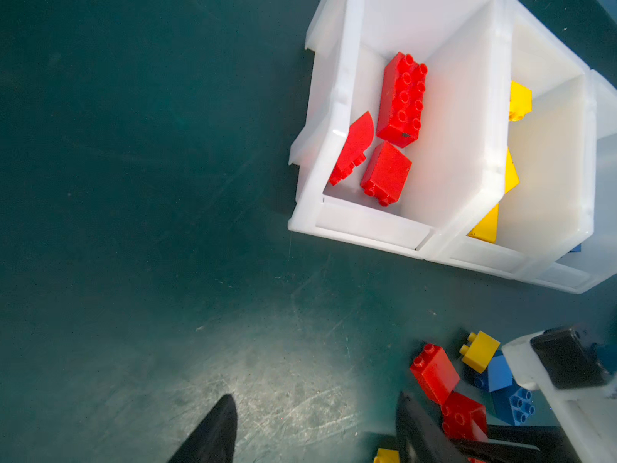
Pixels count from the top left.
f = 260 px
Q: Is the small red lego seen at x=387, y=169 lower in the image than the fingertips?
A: No.
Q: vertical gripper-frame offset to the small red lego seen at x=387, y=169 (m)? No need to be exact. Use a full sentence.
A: Viewed through the wrist-mounted camera, the small red lego seen at x=387, y=169 is displaced vertically from the gripper's boresight by 0.05 metres up.
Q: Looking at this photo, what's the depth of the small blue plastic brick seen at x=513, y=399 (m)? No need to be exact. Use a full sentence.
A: In this image, the depth of the small blue plastic brick seen at x=513, y=399 is roughly 0.27 metres.
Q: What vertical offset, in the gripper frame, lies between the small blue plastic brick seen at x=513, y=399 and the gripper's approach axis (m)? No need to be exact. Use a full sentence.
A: The up/down move of the end effector in its own frame that lines it up with the small blue plastic brick seen at x=513, y=399 is 0.16 metres down.
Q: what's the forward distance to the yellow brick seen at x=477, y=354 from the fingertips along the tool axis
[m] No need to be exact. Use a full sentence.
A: Measured along the approach axis, the fingertips are short of the yellow brick seen at x=477, y=354 by 0.12 metres.
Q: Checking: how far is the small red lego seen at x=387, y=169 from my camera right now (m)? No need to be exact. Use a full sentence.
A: The small red lego seen at x=387, y=169 is at a depth of 0.21 metres.
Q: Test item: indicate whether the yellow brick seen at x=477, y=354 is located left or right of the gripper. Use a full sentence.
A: To reach the yellow brick seen at x=477, y=354, the hand has to go right.
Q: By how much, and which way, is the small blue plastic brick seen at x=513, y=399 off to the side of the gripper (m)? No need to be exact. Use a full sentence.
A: The sideways correction needed to align the end effector with the small blue plastic brick seen at x=513, y=399 is 0.21 metres right.
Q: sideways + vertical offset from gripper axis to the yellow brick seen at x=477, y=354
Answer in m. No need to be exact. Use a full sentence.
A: To line the gripper up with the yellow brick seen at x=477, y=354 in its own frame, it should move 0.16 metres right and 0.11 metres down.
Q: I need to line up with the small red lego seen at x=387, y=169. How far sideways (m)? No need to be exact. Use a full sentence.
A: The left/right displacement of the small red lego seen at x=387, y=169 relative to the tool tip is 0.06 metres right.
